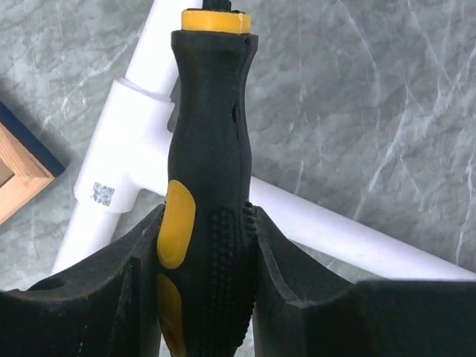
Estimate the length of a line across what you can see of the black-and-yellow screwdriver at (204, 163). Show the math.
True size ≈ 2.3 cm
Endpoints: (168, 163), (251, 164)
Size in pixels = √((251 - 168)² + (164 - 163)²) = 83 px
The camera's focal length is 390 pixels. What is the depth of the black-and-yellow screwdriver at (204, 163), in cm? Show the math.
Distance from the camera = focal length × true size / size in pixels = 390 × 2.3 / 83 = 10.8 cm
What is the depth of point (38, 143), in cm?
21.8
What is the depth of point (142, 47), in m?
0.192
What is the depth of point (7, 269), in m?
0.238
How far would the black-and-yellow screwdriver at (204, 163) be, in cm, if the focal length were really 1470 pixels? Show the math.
Distance from the camera = focal length × true size / size in pixels = 1470 × 2.3 / 83 = 40.7 cm
